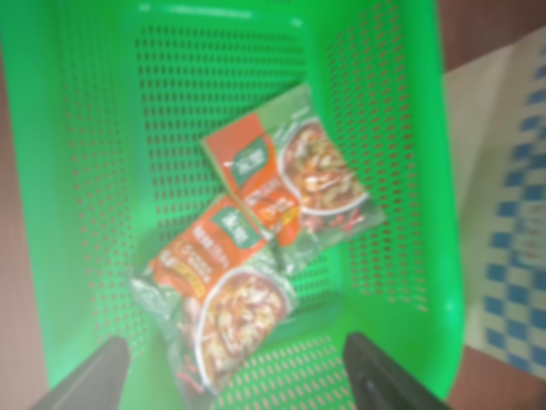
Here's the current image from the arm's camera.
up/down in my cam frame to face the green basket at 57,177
Up.

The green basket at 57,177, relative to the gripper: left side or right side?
Left.

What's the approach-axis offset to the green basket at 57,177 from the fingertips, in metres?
0.052 m.

